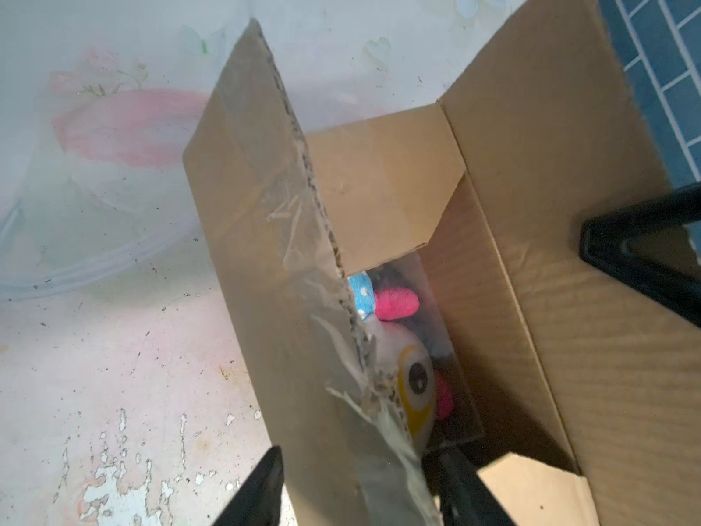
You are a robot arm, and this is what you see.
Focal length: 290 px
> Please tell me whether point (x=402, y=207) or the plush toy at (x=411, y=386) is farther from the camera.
the plush toy at (x=411, y=386)
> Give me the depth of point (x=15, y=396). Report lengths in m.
around 0.233 meters
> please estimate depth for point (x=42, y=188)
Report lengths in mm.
around 270 millimeters
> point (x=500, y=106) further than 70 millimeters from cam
yes
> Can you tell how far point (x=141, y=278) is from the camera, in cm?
around 27.1 centimeters
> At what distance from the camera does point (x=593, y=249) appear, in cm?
around 11.2 centimeters
